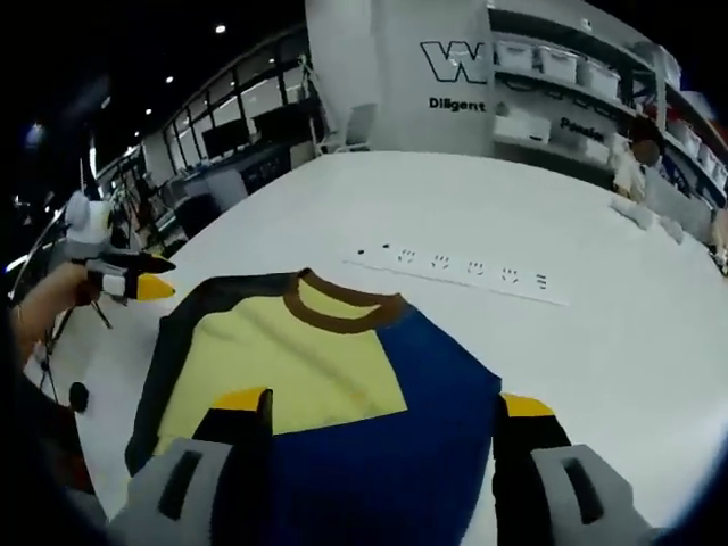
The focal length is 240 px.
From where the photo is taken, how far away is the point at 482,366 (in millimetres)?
174

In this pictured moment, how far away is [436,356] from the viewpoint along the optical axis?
7.32 inches

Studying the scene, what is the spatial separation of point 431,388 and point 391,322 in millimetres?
72

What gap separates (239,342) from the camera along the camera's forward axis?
0.703 ft

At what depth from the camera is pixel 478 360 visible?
0.595 feet

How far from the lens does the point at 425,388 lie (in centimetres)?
16.6

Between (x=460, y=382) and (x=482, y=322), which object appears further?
(x=482, y=322)

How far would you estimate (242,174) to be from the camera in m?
1.587

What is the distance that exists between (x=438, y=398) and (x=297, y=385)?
0.113m

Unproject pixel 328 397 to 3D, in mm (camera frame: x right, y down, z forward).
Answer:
(-38, 87, 169)

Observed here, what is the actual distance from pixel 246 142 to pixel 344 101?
1239 mm

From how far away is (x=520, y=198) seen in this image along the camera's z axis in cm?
40.0

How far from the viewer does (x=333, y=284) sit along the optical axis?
10.39 inches

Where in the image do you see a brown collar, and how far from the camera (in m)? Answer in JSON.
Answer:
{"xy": [340, 305], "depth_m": 0.237}

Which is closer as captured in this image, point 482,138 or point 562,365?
point 562,365

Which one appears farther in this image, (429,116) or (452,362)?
(429,116)

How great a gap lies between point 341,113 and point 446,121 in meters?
0.988

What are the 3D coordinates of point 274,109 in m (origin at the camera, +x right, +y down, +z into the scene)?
(-1.361, -2.324, 2.338)
